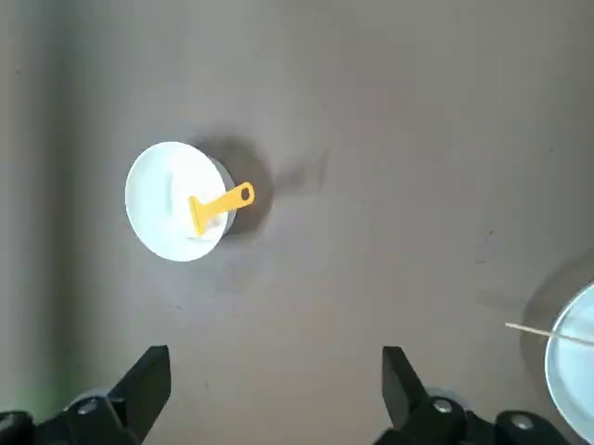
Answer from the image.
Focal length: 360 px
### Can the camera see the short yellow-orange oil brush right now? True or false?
True.

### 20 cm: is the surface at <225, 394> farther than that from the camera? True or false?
True.

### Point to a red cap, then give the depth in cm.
Not visible.

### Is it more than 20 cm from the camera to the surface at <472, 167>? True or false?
True.

